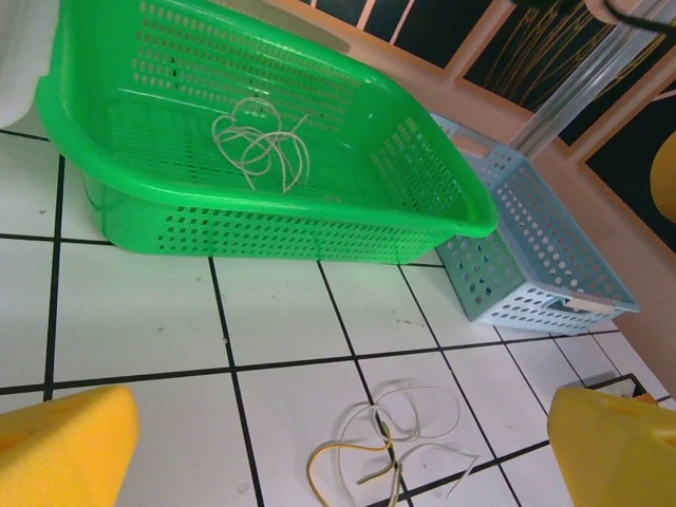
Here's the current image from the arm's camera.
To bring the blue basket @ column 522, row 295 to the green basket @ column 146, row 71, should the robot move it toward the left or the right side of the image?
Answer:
left
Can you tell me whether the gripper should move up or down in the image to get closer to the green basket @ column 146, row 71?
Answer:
up
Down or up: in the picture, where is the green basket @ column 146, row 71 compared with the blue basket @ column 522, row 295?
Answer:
up
